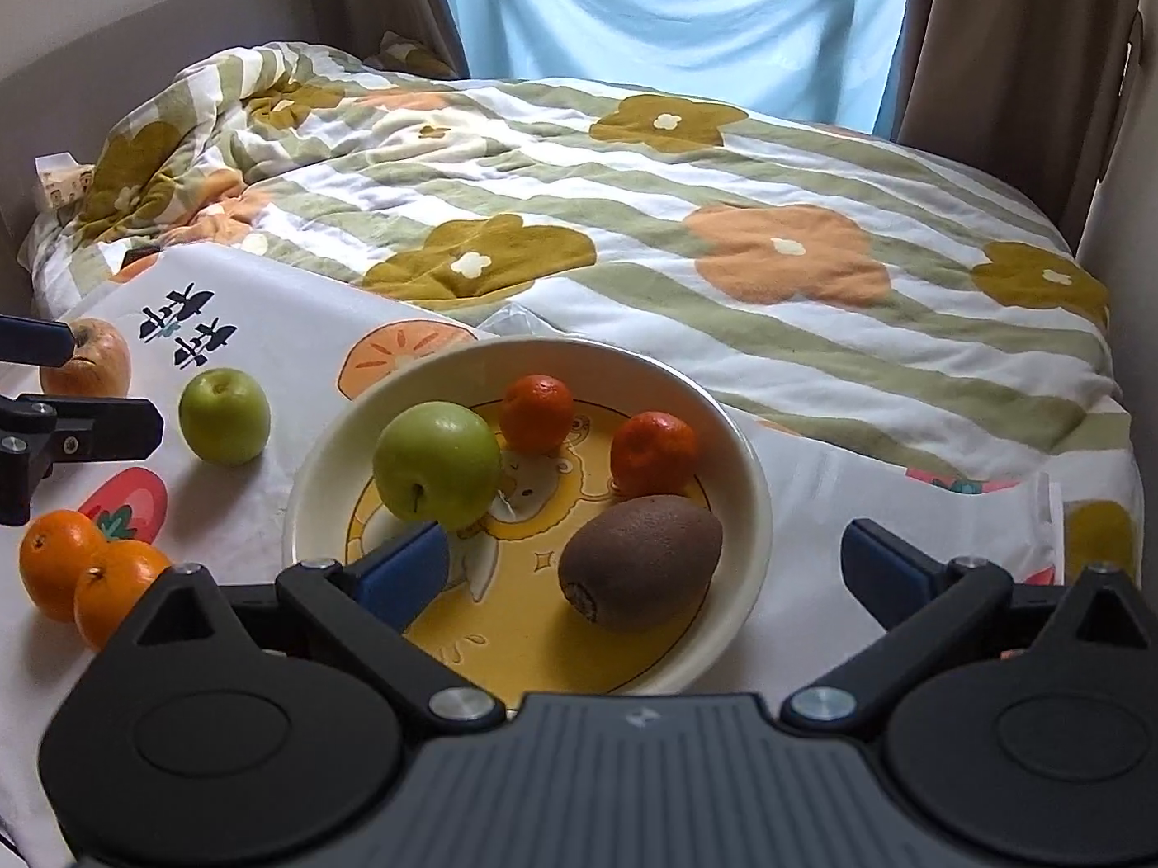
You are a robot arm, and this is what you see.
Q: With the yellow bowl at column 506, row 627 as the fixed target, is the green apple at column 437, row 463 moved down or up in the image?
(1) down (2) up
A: 1
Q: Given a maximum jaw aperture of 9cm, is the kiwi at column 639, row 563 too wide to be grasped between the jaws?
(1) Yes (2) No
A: 2
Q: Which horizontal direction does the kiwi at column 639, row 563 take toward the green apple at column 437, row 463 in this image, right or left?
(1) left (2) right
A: 1
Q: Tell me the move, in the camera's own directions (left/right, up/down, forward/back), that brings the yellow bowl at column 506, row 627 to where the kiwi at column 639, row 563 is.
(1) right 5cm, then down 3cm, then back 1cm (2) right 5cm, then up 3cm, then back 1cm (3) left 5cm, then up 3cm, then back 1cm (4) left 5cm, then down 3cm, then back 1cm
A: 2
